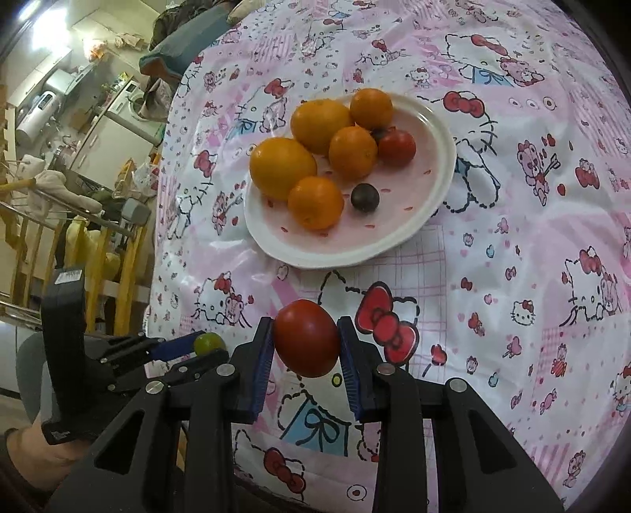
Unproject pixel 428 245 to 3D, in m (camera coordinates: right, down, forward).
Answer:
(0.084, -0.012, 0.153)

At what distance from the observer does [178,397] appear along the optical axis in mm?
65

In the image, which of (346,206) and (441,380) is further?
(346,206)

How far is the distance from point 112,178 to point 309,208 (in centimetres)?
249.5

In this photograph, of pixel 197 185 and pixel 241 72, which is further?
pixel 241 72

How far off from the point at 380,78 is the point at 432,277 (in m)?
0.23

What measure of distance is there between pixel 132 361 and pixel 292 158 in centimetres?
22.1

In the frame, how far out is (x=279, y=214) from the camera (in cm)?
22.9

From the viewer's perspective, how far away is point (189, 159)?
12.25 inches

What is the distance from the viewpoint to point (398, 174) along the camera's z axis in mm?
185

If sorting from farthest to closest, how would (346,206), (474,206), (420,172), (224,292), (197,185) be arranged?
(197,185) → (224,292) → (346,206) → (420,172) → (474,206)

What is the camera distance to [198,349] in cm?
19.7

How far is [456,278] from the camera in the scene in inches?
5.34

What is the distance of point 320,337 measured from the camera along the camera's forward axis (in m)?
0.10

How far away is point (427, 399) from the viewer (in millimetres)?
64

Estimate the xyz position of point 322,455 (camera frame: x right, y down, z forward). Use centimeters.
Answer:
(1.1, 13.4, 13.0)

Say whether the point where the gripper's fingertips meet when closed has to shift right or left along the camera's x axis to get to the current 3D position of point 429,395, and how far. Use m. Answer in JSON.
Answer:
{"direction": "right", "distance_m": 0.040}

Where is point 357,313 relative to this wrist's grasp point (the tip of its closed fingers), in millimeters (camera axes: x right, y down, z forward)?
(36, -1, 39)

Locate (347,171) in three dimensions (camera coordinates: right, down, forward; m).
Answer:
(0.034, -0.076, 0.189)

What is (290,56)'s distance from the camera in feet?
1.07

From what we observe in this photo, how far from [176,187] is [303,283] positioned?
26.1cm

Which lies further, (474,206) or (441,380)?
(474,206)

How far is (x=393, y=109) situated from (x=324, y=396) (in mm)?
250

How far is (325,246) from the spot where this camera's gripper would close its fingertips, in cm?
8.2

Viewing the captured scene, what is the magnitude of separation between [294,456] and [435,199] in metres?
0.21

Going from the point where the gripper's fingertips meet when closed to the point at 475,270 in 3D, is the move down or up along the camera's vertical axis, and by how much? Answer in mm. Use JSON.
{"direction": "up", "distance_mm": 32}

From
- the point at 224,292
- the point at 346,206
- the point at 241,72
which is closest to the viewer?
the point at 346,206
